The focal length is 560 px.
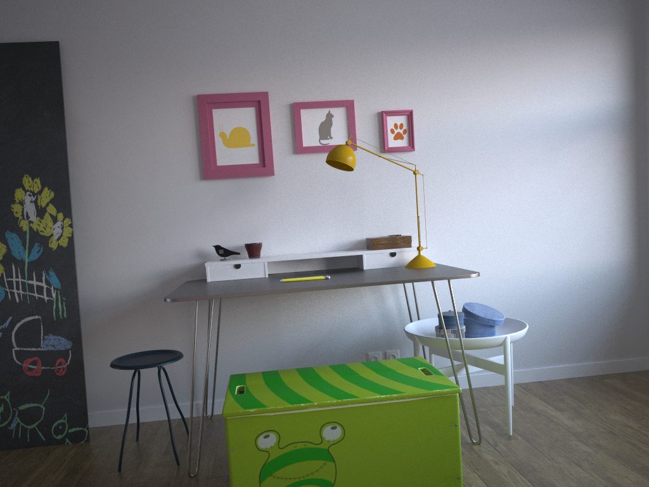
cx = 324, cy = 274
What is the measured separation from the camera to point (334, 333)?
10.3 feet

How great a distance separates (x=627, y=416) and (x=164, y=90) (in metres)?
2.81

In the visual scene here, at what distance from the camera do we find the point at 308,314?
3120 mm

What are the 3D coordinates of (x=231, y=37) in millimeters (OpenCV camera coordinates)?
(-488, -1243, 2950)

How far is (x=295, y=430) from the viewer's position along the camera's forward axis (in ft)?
6.15

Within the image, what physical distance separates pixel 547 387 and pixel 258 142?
2.10 metres

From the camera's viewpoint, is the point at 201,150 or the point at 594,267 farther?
the point at 594,267

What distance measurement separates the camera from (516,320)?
2823mm

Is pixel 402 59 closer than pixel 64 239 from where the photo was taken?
No

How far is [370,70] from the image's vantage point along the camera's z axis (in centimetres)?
305

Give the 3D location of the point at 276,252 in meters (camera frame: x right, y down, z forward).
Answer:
(-0.27, -0.12, 3.07)

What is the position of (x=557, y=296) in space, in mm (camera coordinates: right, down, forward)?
(1359, 129, 3274)

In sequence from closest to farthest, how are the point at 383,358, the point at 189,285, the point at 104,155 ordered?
the point at 189,285 < the point at 104,155 < the point at 383,358

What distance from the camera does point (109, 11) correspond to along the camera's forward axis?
2.87m

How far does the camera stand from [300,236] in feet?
10.1

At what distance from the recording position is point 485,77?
10.2ft

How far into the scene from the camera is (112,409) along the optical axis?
3.04m

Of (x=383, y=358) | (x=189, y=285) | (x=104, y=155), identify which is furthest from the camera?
(x=383, y=358)

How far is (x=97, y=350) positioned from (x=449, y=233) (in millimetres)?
2033

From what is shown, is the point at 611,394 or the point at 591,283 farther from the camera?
the point at 591,283

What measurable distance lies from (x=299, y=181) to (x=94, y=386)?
61.7 inches

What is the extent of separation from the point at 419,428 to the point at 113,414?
185 cm

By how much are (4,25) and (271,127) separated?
1419 mm
